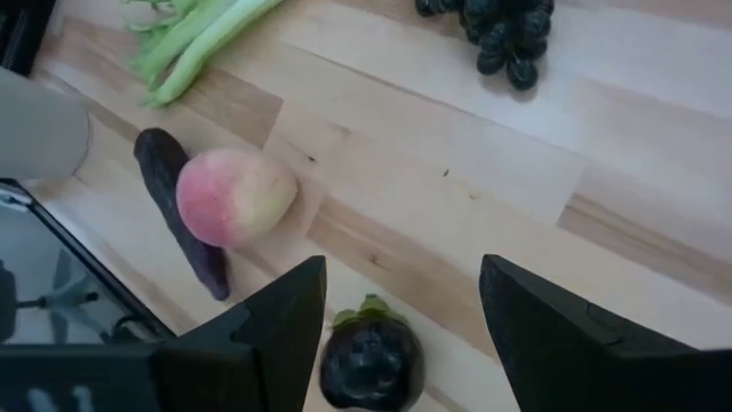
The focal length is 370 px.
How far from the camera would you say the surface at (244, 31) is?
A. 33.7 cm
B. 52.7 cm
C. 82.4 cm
A
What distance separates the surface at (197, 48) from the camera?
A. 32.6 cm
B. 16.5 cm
A
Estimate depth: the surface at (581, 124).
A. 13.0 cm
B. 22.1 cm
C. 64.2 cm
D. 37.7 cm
B
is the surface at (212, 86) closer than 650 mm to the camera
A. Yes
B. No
A
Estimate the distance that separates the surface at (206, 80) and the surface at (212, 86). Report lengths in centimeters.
1.0 cm
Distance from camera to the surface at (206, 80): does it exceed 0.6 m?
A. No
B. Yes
A
